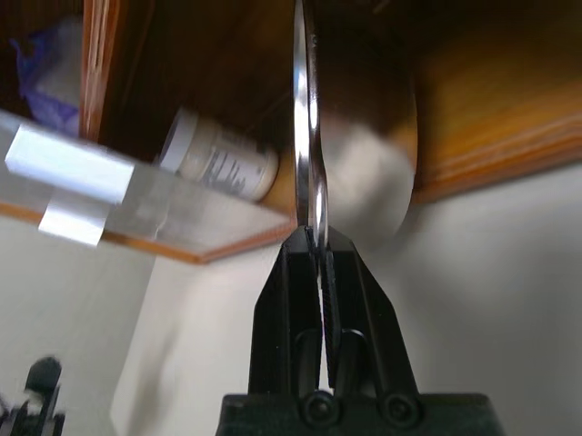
Would you say point (238, 22) is behind point (361, 232), depth-wise, from the camera's view? yes
quick check: point (433, 281) or point (563, 370) closer to cam? point (563, 370)
quick q: point (90, 214) under 700 millimetres from the cam? yes
